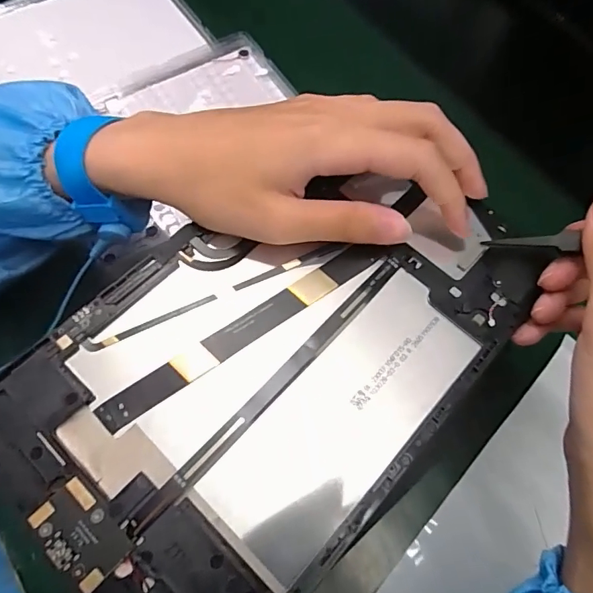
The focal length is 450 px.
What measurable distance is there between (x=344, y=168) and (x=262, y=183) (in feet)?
0.119

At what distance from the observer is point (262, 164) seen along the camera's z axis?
0.647 ft

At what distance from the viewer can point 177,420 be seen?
19.4 centimetres

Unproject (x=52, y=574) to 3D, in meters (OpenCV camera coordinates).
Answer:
(-0.148, 0.171, 0.294)

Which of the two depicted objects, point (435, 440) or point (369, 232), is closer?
point (369, 232)

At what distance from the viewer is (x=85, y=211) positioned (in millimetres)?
253

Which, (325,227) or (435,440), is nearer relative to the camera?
(325,227)

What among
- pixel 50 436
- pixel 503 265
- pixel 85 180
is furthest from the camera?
pixel 85 180

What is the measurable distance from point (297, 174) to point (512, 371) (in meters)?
0.239

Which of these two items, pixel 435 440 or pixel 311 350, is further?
pixel 435 440

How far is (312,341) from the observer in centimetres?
19.8

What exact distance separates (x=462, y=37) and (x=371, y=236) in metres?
0.545

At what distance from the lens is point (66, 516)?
0.582 feet

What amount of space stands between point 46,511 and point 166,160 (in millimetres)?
151

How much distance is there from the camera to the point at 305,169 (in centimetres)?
19.6

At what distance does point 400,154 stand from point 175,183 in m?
0.104

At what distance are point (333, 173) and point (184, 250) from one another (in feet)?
0.266

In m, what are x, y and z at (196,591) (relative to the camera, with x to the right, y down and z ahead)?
(-0.034, 0.105, 0.165)

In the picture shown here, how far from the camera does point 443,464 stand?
0.308m

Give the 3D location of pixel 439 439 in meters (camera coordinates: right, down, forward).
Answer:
(0.106, 0.104, 0.318)

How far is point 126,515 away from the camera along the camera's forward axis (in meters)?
0.176

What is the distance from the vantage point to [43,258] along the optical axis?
0.329 m

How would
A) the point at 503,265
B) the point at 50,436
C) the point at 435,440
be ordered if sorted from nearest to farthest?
the point at 50,436, the point at 503,265, the point at 435,440
